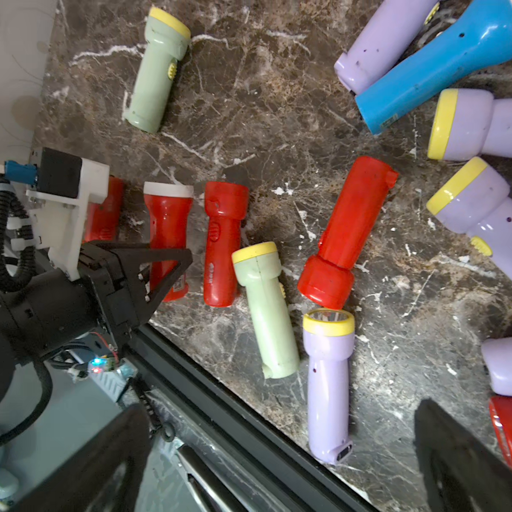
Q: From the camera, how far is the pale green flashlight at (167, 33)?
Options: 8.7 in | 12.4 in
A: 12.4 in
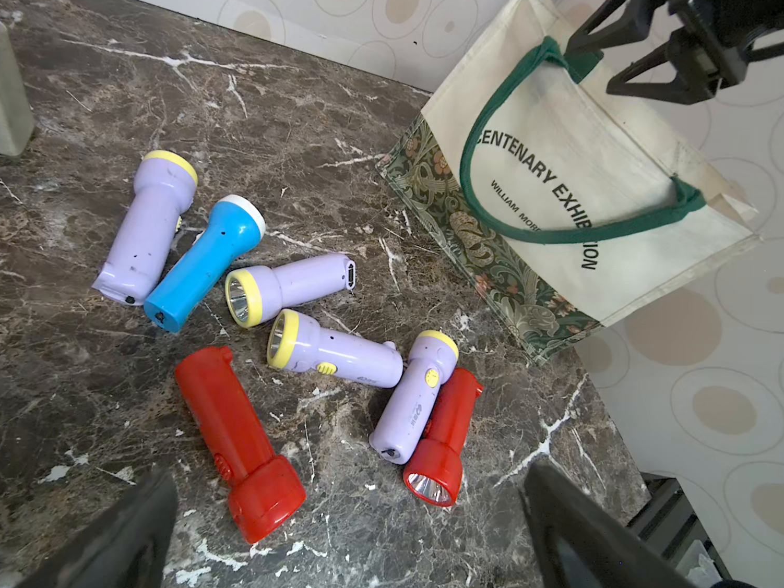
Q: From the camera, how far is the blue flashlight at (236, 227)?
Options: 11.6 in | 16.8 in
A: 11.6 in
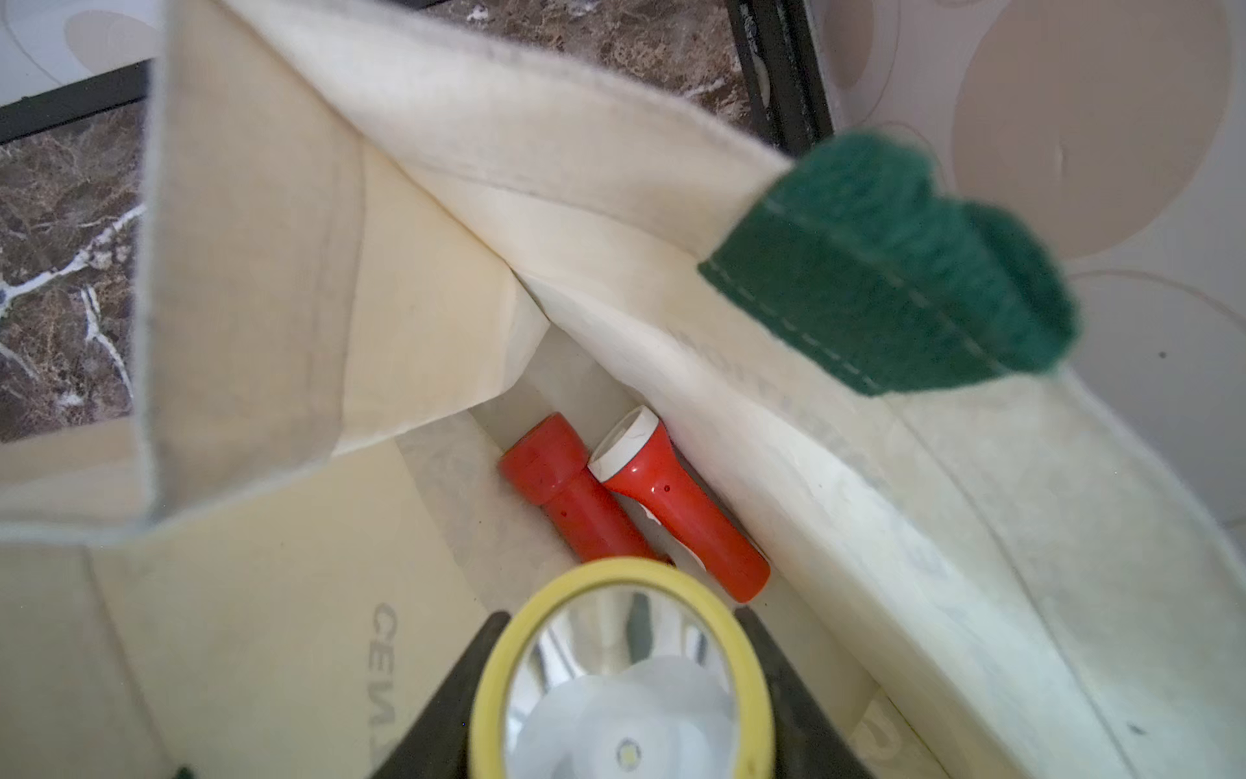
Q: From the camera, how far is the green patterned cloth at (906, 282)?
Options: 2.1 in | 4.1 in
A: 2.1 in
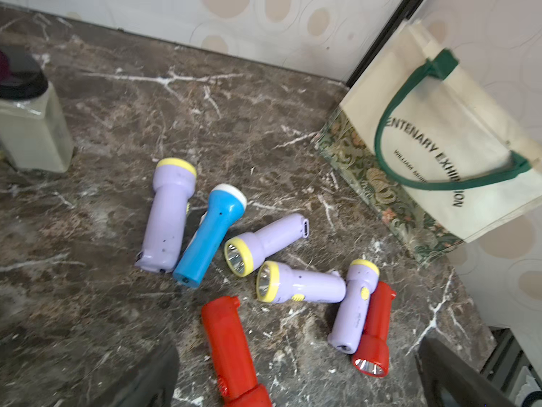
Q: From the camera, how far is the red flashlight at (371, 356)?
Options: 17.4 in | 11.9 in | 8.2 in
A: 11.9 in
